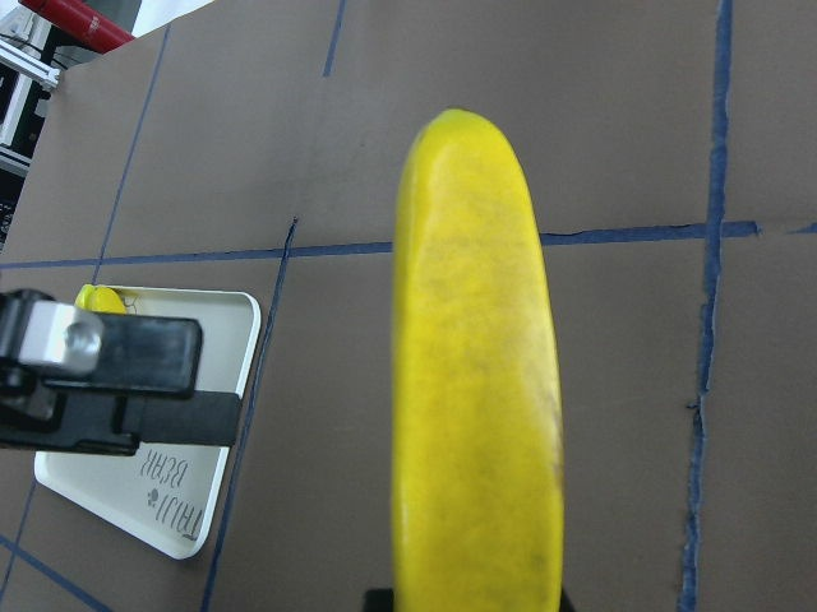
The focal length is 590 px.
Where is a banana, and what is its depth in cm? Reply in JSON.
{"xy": [478, 506], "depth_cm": 10.2}
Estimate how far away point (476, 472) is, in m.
0.103
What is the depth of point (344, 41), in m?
0.653
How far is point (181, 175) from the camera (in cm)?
78.3
